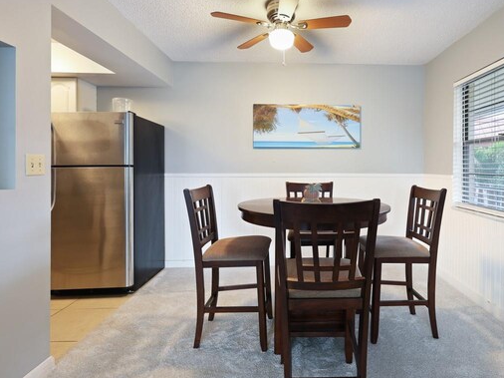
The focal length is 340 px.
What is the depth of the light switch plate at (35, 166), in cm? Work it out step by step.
Edge pixels: (35, 154), (35, 175)
True size ≈ 11.0 cm
Size in the image = 175 - 154 = 21 px
Distance = focal length · true size / size in the image = 340 · 11.0 / 21 = 178.1 cm
